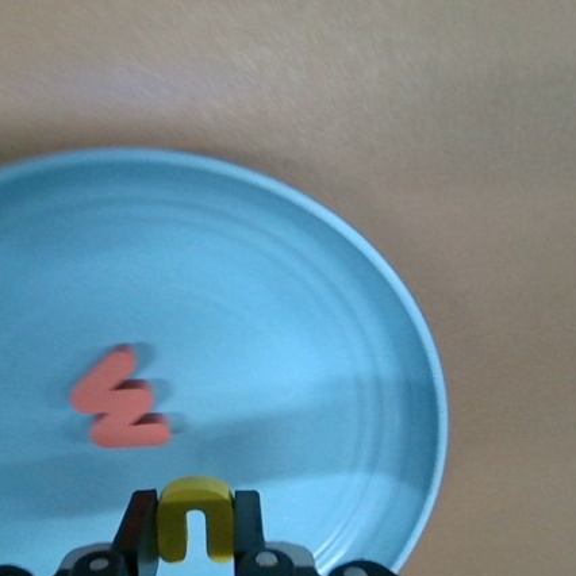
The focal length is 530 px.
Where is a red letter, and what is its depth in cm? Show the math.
Location: (119, 399)
Endpoints: (95, 364), (136, 447)
Span in pixels = √((136 - 95)² + (447 - 364)²) = 93 px
True span ≈ 3.1 cm
Depth = focal length × true span / span in pixels = 530 × 3.1 / 93 = 17.7 cm
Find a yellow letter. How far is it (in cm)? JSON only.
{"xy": [196, 495], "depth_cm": 14.5}
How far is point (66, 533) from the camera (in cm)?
19.0
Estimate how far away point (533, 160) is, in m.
0.168
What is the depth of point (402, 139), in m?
0.161
